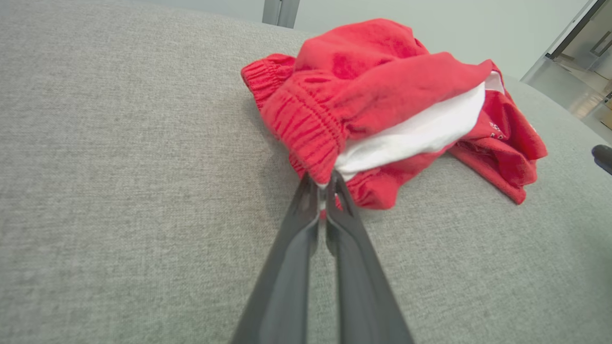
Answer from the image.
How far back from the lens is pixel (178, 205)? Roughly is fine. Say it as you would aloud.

Twelve centimetres.

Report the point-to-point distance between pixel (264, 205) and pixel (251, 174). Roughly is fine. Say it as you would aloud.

Two centimetres.

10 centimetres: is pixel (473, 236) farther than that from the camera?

Yes.

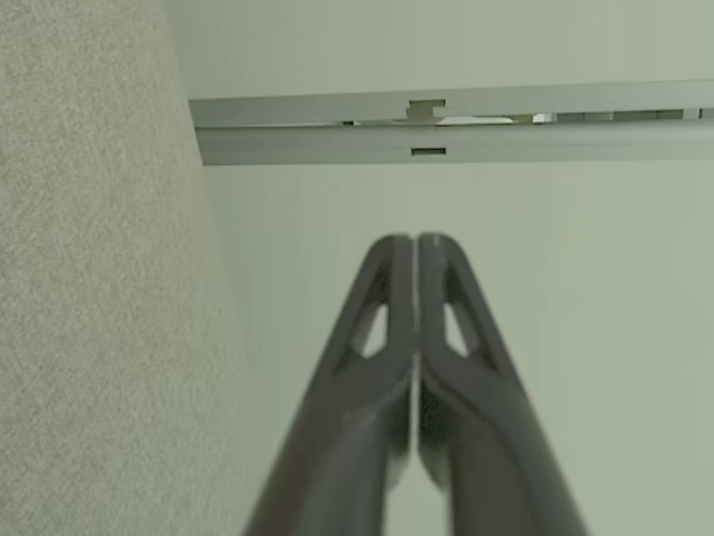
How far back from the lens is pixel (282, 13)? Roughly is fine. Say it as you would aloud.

Sixty-six centimetres.

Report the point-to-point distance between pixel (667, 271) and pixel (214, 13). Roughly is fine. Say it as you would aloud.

Forty-nine centimetres.

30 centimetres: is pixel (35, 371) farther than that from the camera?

No.

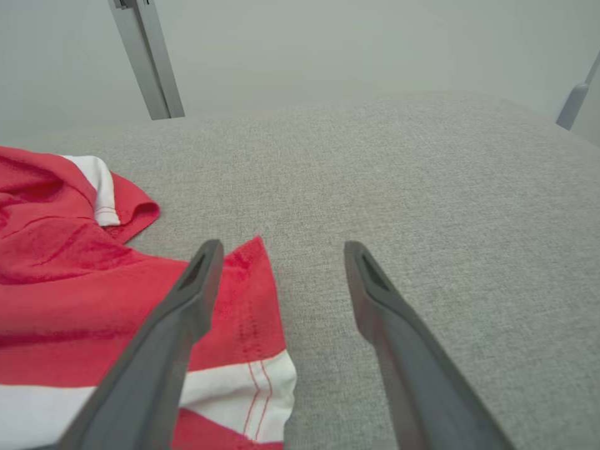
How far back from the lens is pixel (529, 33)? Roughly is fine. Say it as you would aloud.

Sixty-six centimetres.

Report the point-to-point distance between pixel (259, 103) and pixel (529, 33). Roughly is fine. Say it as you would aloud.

Fifty-seven centimetres.

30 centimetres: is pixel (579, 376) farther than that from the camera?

No.

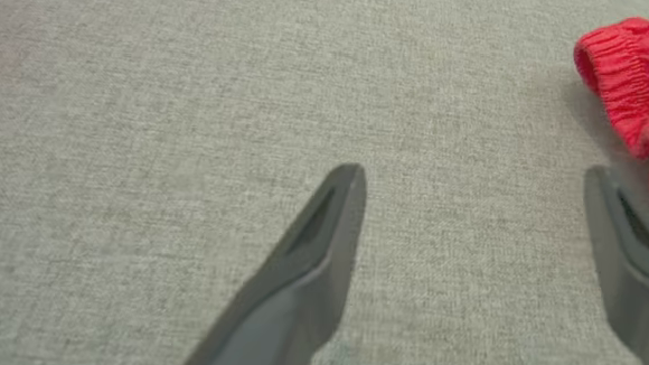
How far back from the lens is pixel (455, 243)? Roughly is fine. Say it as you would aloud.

Sixteen centimetres.

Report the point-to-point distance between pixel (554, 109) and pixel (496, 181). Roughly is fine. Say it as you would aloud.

Five centimetres.

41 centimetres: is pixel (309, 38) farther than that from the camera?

No.

